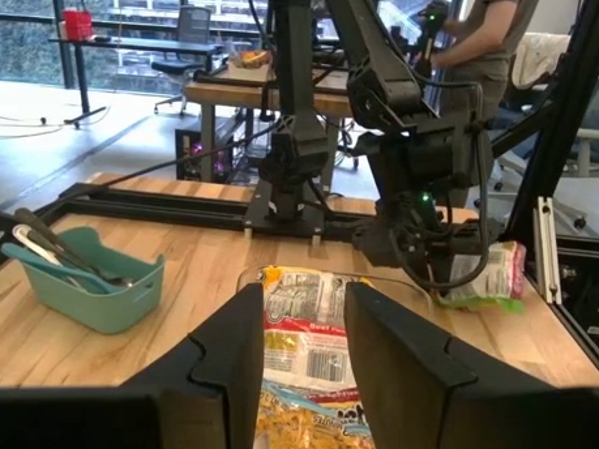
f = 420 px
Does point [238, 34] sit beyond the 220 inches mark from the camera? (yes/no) no
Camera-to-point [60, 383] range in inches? 14.8 inches
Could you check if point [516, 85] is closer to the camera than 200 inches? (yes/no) yes
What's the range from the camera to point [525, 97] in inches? 121.2 inches
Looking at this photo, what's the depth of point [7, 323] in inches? 17.2 inches
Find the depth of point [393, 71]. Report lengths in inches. 19.4 inches
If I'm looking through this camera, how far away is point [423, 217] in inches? 19.1 inches
